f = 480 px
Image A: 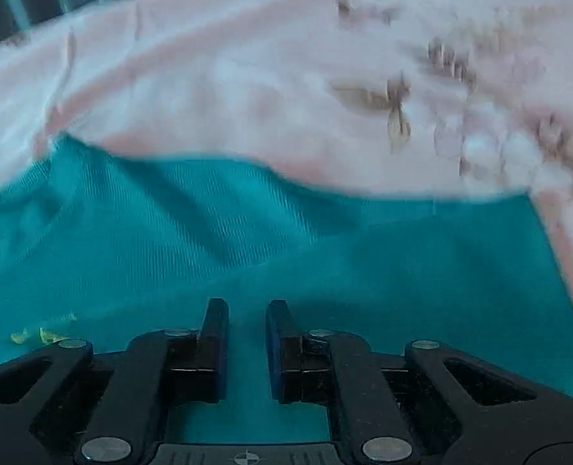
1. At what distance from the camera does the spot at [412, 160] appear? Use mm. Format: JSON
{"answer_mm": 228}
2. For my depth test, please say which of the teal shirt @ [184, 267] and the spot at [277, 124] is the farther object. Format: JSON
{"answer": "spot at [277, 124]"}
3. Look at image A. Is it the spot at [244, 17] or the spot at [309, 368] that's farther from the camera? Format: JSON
{"answer": "spot at [244, 17]"}
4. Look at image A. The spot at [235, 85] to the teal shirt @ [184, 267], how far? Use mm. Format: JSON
{"answer_mm": 135}
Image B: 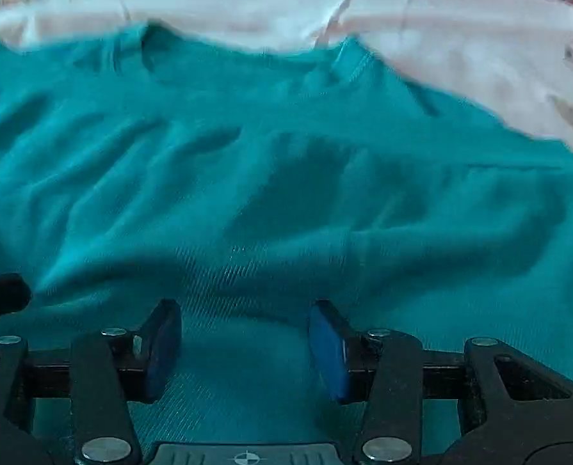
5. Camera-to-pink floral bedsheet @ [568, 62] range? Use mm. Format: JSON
{"answer_mm": 342}
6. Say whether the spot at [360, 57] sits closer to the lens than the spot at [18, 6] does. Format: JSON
{"answer": true}
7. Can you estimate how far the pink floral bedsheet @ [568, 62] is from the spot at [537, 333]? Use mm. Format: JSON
{"answer_mm": 289}
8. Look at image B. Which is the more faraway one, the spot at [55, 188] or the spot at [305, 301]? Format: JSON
{"answer": "spot at [55, 188]"}
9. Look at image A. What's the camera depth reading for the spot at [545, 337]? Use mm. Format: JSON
{"answer_mm": 157}
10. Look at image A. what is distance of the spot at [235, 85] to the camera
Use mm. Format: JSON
{"answer_mm": 279}
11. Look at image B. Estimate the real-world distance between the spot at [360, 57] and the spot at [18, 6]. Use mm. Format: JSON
{"answer_mm": 327}
